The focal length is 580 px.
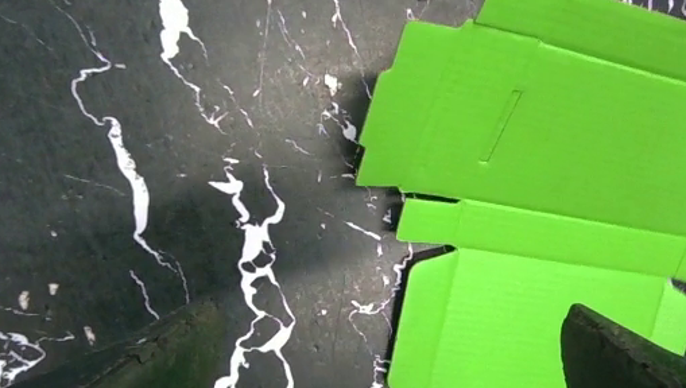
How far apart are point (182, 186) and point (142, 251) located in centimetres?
3.2

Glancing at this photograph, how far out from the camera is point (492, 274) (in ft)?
0.89

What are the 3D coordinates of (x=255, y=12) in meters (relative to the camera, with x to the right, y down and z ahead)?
(-0.036, -0.075, 0.252)

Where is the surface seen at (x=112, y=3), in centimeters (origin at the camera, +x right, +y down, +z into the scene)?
(-9.0, -7.5, 24.3)

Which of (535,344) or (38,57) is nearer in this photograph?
(38,57)

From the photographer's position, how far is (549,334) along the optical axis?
0.911 feet

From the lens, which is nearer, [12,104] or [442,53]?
[442,53]

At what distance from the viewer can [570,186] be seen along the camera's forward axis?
0.25m

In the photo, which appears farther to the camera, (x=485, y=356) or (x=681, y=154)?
(x=485, y=356)

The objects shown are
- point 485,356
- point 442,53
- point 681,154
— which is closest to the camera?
point 442,53

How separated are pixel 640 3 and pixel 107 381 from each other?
11.36 inches

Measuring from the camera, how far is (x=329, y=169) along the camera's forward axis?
0.26m

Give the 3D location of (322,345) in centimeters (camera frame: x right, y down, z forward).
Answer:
(-0.9, 6.9, 26.5)

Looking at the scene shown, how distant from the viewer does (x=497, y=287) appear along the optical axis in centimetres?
27.2

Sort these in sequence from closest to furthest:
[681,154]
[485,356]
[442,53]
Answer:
[442,53] < [681,154] < [485,356]

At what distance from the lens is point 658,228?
0.865 feet

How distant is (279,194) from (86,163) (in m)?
0.08

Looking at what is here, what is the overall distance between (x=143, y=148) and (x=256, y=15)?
72 mm

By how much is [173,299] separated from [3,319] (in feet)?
0.21

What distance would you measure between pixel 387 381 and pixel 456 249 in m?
0.07

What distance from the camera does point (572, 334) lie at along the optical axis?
13.0 centimetres

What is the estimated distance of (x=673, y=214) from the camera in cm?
25.8

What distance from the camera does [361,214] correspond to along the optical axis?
264 mm
